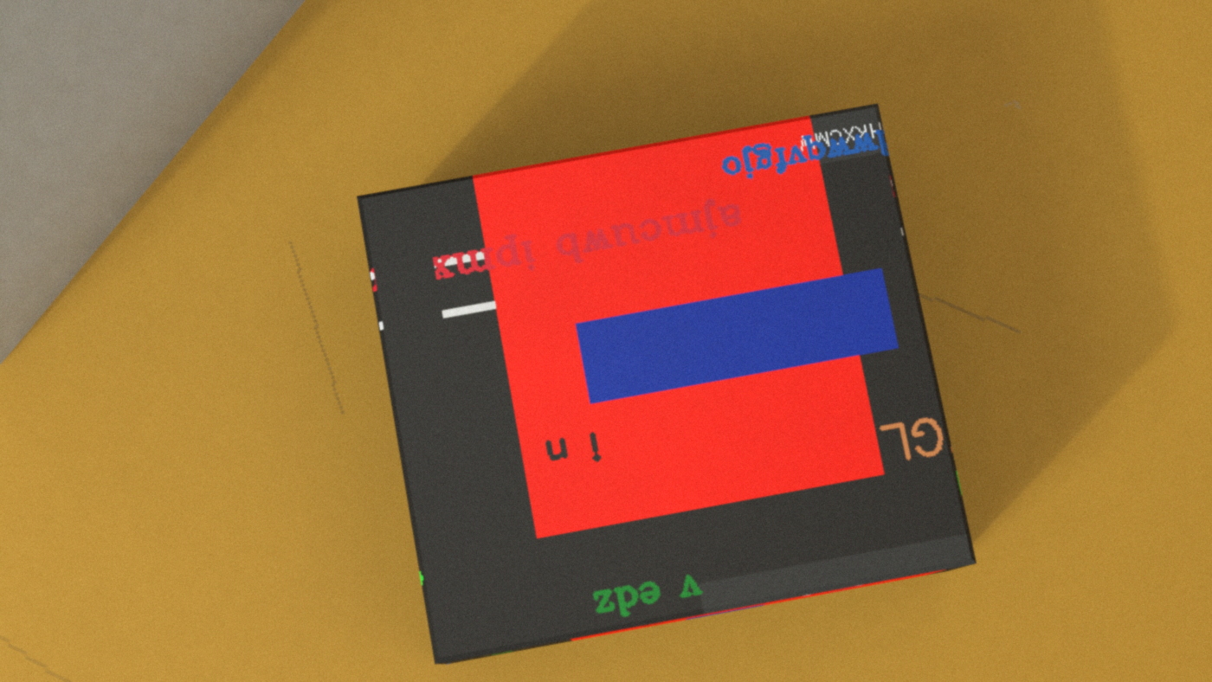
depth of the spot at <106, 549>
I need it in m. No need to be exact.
Around 0.32 metres.
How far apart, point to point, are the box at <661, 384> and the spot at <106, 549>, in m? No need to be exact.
Around 0.10 metres.
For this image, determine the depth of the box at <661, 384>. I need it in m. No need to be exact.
Around 0.30 metres.
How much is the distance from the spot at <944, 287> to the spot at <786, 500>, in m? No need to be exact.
Around 0.06 metres.
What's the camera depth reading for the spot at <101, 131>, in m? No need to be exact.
Around 0.30 metres.
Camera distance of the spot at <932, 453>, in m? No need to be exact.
Around 0.30 metres.
